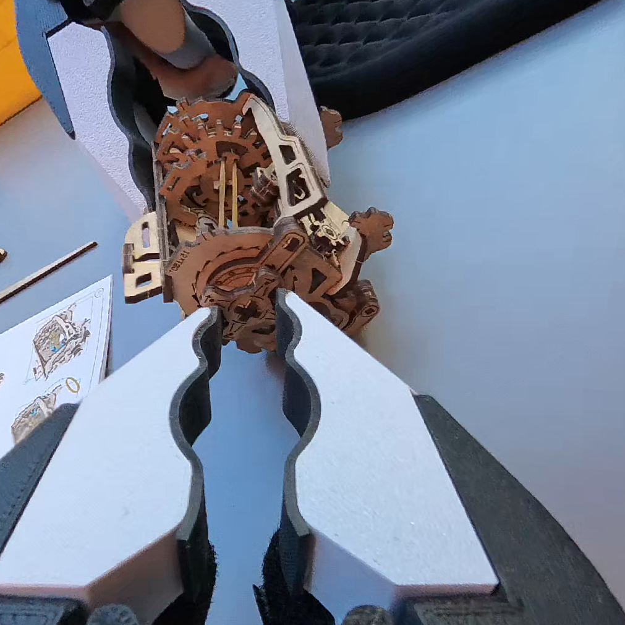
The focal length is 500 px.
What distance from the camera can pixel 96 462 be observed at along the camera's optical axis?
0.251ft

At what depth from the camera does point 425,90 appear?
248 millimetres

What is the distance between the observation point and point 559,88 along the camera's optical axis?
0.216m

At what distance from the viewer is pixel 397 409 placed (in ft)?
0.309

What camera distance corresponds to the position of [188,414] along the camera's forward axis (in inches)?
3.81

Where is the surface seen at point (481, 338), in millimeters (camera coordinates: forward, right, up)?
(171, 53, -10)

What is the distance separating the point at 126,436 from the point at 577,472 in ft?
0.393

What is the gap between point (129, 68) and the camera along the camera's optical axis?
0.196 metres

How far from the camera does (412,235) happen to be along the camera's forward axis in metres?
0.206

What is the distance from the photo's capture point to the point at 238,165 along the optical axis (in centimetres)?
17.7

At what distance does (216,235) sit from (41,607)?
0.344ft

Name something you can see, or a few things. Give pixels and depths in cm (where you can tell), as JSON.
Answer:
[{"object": "model", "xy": [237, 217]}, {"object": "round cross-shaped hub", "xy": [240, 301], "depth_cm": 14.9}, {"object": "thin wooden stick", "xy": [38, 276], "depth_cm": 30.3}]

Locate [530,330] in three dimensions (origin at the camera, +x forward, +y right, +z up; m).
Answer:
(0.167, 0.067, -0.007)

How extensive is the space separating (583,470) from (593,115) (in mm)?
133
